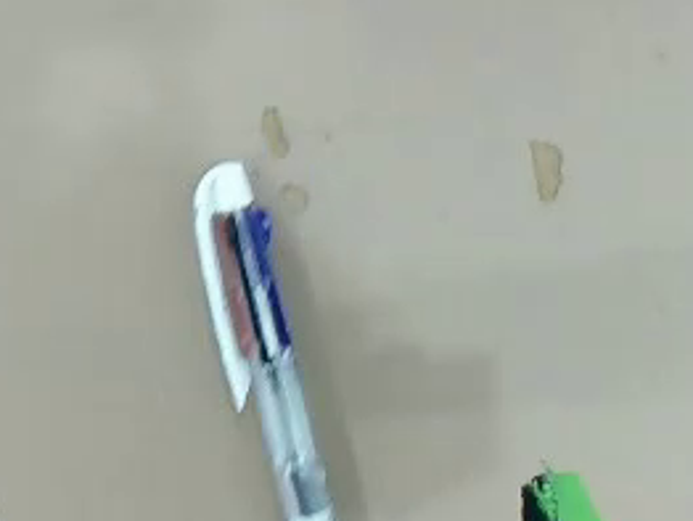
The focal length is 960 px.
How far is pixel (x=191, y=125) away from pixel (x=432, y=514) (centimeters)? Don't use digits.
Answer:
ten centimetres
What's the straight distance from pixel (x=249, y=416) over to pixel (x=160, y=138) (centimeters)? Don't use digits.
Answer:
six centimetres
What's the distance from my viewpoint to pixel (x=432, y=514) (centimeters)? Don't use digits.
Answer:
twenty-one centimetres
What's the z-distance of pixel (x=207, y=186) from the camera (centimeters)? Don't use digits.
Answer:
nineteen centimetres
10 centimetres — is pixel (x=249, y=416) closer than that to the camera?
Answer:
no
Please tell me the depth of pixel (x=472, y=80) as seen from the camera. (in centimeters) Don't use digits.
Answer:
twenty centimetres
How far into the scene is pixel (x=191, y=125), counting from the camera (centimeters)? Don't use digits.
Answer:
nineteen centimetres
